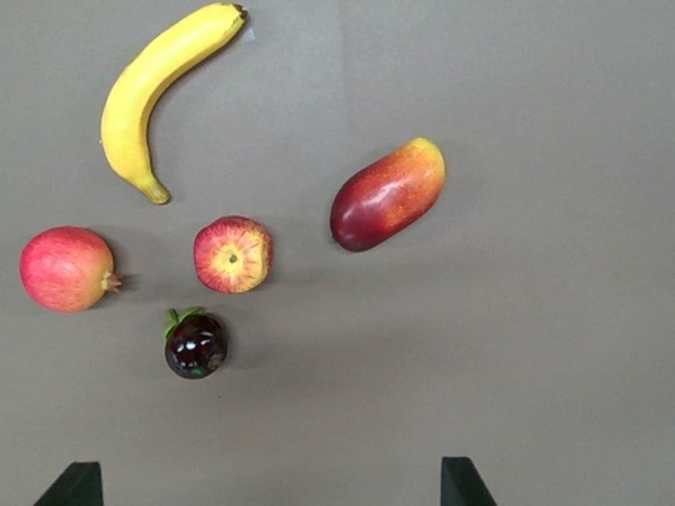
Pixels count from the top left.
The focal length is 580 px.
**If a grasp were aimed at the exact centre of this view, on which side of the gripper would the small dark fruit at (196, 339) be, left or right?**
left

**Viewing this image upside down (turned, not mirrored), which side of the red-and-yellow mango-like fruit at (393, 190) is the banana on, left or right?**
right

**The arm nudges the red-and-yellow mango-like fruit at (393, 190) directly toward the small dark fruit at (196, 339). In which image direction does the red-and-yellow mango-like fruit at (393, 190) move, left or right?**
left

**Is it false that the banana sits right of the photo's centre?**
yes

